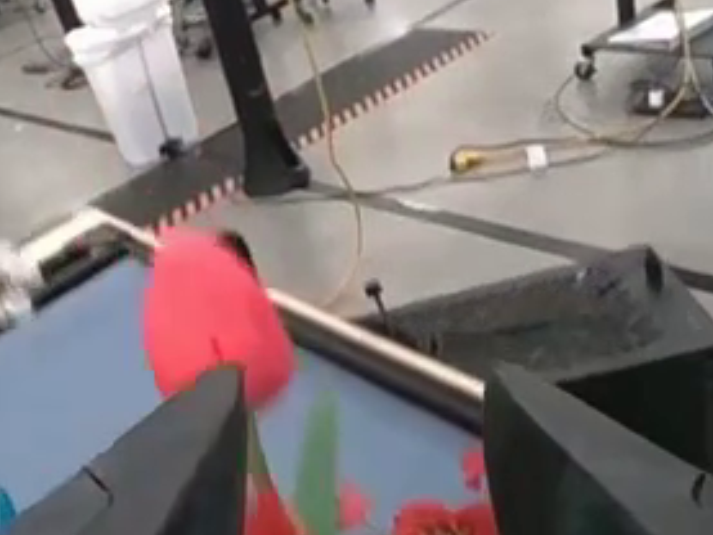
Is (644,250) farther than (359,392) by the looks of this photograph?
Yes

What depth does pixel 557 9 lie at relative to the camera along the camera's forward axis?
13.067 feet

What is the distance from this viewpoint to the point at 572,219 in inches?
95.58

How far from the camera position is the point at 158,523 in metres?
0.063

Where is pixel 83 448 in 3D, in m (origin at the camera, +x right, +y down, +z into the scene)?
(-0.217, 0.144, 0.644)

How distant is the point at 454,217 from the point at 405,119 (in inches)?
34.90

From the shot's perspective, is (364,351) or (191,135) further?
(191,135)

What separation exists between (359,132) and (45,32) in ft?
9.819

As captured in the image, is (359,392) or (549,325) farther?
(549,325)

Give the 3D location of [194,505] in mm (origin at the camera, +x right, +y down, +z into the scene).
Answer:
(-14, 21, 71)

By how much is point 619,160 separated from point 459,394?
88.54 inches

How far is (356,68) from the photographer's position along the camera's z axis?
3968mm

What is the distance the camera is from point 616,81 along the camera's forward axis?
317.4 cm

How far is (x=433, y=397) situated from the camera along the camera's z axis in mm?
601

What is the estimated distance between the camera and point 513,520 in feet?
0.306

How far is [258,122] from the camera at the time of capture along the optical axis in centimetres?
295.2

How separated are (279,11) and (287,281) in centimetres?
280.4
